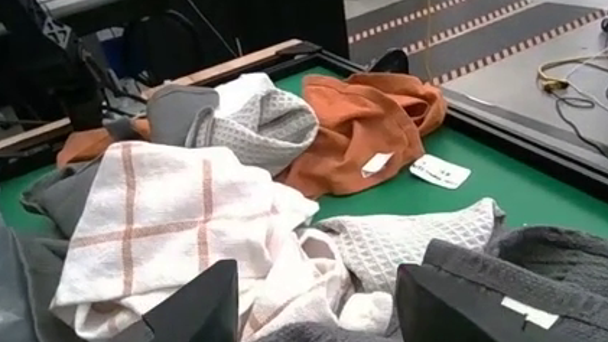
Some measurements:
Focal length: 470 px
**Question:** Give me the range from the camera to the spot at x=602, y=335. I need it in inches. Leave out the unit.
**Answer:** 7.2

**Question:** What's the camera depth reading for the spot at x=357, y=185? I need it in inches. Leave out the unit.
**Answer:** 18.1

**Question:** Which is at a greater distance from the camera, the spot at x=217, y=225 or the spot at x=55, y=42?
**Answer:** spot at x=55, y=42

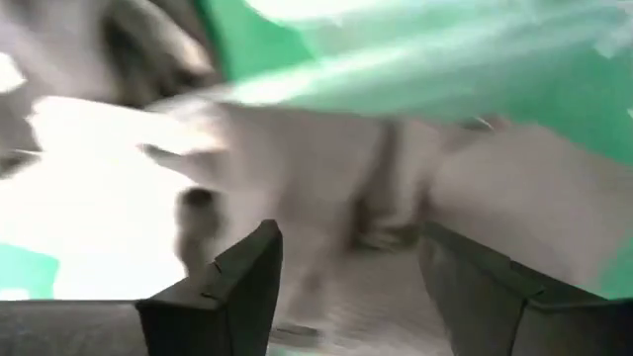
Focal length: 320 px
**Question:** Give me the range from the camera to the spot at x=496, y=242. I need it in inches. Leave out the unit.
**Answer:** 7.0

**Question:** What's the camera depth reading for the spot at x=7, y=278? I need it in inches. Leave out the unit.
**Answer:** 14.1

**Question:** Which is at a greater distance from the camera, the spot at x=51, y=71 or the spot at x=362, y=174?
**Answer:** spot at x=51, y=71

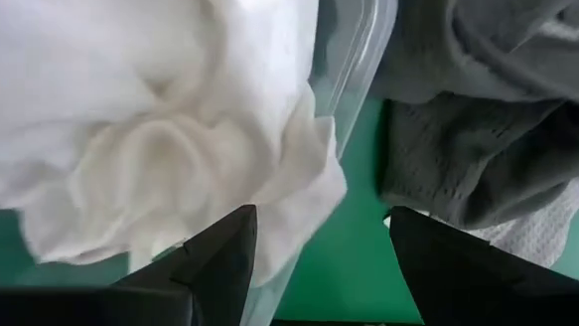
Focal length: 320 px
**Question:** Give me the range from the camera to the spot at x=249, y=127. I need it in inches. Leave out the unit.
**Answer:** 7.0

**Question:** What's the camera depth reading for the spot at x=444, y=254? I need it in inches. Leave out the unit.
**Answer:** 3.0

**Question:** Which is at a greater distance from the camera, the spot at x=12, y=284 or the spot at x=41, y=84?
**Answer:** spot at x=12, y=284

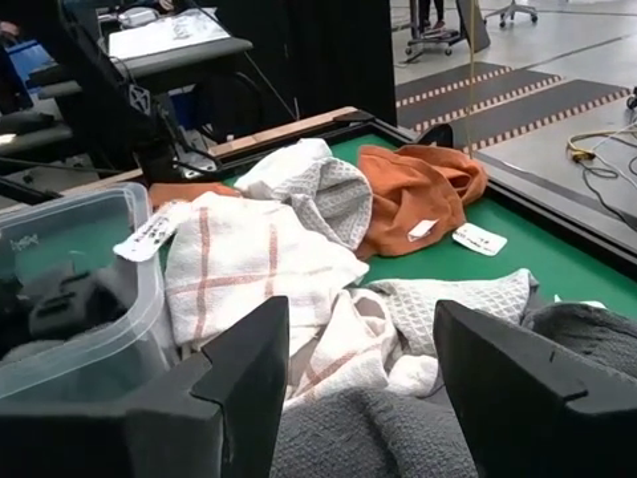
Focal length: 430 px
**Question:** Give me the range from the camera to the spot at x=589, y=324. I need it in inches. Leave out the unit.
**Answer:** 9.6

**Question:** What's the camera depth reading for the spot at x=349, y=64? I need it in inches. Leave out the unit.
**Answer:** 81.7

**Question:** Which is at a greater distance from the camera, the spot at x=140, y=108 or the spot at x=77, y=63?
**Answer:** spot at x=140, y=108

